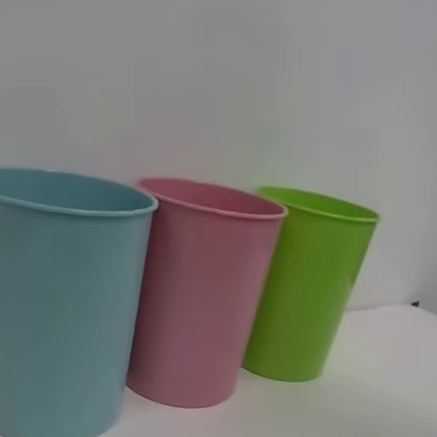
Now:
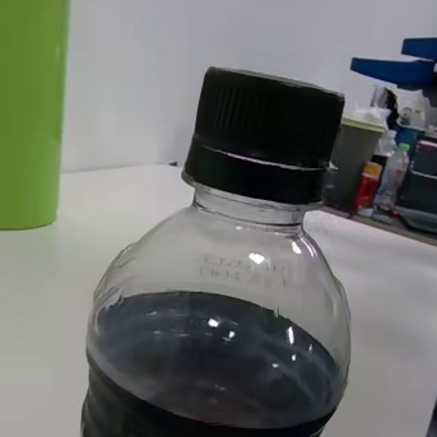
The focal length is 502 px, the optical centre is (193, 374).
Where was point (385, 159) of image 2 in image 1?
out of view
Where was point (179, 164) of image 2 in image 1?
[420, 305]
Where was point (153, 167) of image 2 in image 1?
[397, 307]
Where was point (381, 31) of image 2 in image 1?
out of view
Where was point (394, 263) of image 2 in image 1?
out of view
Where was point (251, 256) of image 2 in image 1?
out of view
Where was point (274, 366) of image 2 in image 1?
out of view
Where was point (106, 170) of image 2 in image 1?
[356, 311]
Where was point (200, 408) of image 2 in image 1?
out of view
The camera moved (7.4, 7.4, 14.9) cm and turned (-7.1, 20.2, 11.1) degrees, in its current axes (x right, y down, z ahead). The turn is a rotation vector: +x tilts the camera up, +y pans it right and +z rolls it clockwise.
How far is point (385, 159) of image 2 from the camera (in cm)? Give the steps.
In image 1: out of view, so can't triangulate
Depth ≈ 161.7 cm
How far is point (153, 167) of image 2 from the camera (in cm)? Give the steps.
In image 1: (397, 307)
Lens distortion: small
With the camera's turn undone = (397, 307) rotated by (7.1, -20.2, -11.1) degrees = (192, 229)
Disparity in y = 229 - 167 = 62 px
Pixels from centre = 229 - 374 = -145 px
Depth = (focal length * move down - pixels from centre * move ahead) / disparity = (502 * 7.4 - (-145) * 14.9) / 62 = (3714.8 - (-2160.5)) / 62 = 5875.3 / 62 = 94.8 cm
